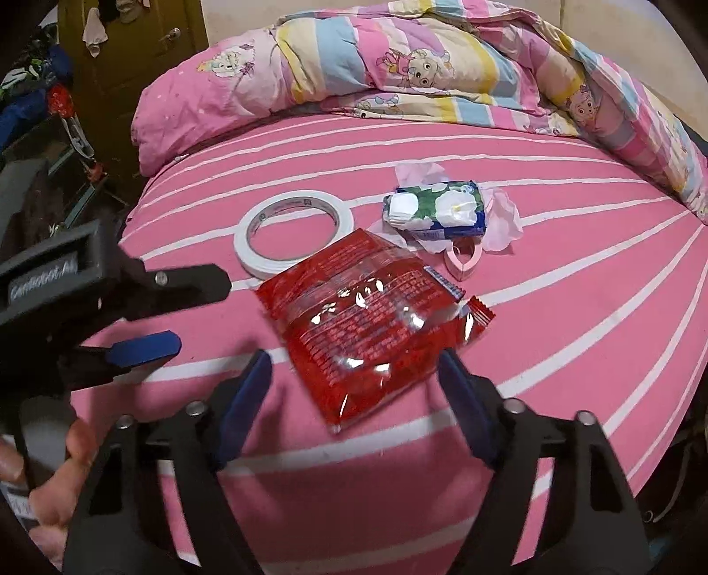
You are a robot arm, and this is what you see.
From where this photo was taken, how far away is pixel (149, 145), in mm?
The camera is separated from pixel (149, 145) by 360 mm.

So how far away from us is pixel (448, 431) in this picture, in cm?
In this image, the depth of pixel (448, 431) is roughly 12.5 cm.

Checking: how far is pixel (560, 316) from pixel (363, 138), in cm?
Measured in 3D, the distance from pixel (560, 316) to pixel (363, 138) is 32.8 cm.

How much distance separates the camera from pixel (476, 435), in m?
Relative to the camera, pixel (476, 435) sits at a depth of 0.072 m.

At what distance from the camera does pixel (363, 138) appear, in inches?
Looking through the camera, pixel (363, 138) is about 13.7 in away.

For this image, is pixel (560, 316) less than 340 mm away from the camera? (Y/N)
Y

